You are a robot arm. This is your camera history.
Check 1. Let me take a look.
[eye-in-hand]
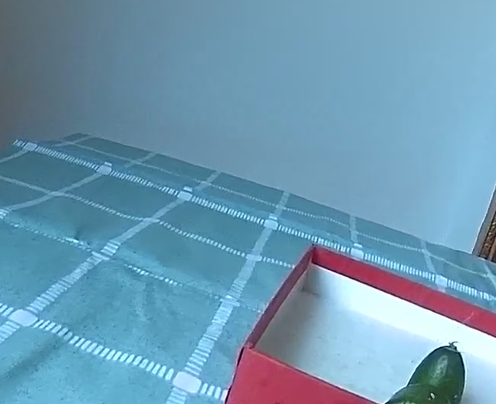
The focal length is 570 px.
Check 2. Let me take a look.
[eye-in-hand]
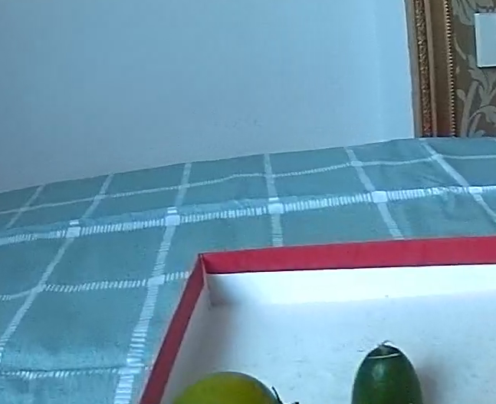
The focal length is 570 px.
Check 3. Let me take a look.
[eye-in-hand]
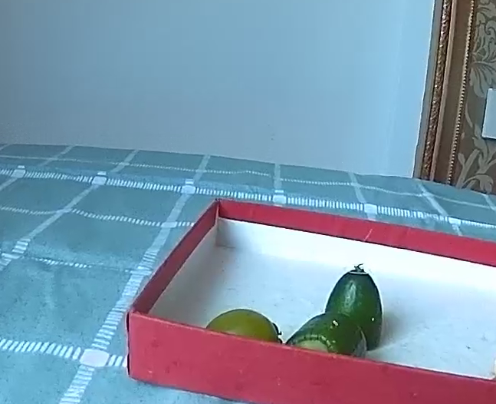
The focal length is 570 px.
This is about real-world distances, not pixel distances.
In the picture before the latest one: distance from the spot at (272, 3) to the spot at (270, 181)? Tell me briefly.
Roughly 36.5 cm in a straight line.
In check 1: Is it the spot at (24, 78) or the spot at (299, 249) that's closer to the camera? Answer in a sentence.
The spot at (299, 249) is nearer the lens.
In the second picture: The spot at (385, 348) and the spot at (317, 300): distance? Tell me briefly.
About 10.8 cm, straight-line.
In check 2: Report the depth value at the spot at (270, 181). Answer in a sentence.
I'd say 56.5 cm.
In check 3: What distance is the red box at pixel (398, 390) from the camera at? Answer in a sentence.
It's about 21.7 cm away.
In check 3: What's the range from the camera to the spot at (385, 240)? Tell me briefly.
Around 39.5 cm.
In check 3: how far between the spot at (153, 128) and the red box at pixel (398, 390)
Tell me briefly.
Looks like 73.9 cm.
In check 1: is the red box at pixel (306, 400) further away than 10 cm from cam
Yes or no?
yes
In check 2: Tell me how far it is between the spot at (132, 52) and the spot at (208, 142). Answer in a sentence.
It's about 17.7 cm.
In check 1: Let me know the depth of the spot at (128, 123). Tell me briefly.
Roughly 88.9 cm.
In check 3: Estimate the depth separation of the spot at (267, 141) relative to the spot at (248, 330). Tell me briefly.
Estimated 69.8 cm.
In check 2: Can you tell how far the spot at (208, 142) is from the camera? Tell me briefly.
Somewhere near 85.2 cm.
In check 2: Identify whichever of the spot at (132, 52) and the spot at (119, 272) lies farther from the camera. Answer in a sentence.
The spot at (132, 52) is farther.
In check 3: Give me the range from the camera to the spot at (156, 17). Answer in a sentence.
I'd estimate 85.4 cm.
